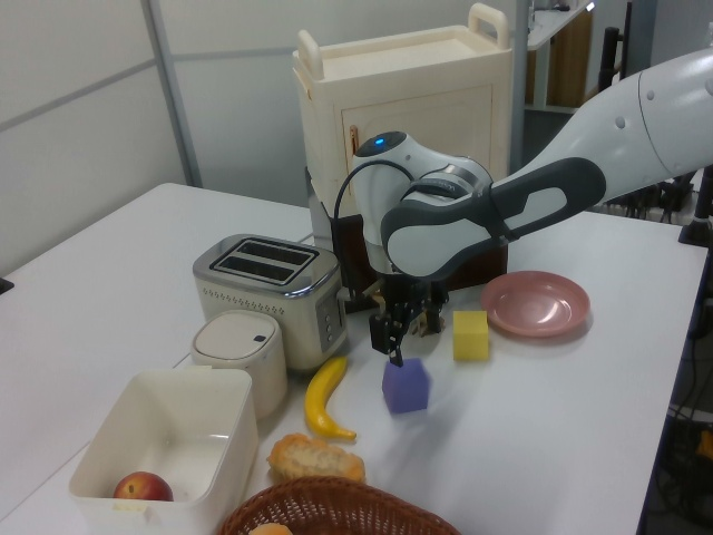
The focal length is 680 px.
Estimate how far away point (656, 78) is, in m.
0.633
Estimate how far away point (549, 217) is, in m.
0.685
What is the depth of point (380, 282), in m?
0.945
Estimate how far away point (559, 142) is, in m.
0.675
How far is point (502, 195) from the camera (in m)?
0.689
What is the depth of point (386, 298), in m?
0.954
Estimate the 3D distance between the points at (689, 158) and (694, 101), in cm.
5.5
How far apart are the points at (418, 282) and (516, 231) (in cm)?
24.8
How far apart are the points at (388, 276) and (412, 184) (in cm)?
14.8
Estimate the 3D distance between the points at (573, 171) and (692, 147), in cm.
10.5
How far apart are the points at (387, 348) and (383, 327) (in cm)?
3.8
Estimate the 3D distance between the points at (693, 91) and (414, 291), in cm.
43.9
